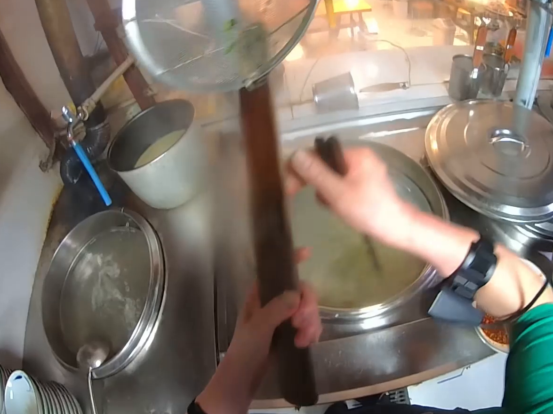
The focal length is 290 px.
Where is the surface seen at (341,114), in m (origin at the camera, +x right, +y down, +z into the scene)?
(0.210, -0.304, 0.902)

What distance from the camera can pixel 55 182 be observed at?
98.8cm

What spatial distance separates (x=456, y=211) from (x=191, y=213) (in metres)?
0.713

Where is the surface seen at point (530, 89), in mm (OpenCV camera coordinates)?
(912, -428, 681)

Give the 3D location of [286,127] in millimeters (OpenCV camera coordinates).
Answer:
(30, -268, 947)

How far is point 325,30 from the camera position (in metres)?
2.934

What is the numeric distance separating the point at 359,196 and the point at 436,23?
3293 mm

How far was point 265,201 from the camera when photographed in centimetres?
26.7

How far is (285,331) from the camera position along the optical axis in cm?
24.5

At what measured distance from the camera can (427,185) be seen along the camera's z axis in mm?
715

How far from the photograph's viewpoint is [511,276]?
20.3 centimetres

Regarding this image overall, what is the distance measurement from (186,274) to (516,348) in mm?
788

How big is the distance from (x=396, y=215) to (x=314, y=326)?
0.121m

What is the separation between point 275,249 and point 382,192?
106 millimetres

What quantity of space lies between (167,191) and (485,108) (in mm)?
1092

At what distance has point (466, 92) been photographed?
2.693 feet

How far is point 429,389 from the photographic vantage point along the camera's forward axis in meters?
1.060

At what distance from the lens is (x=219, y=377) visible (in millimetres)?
278
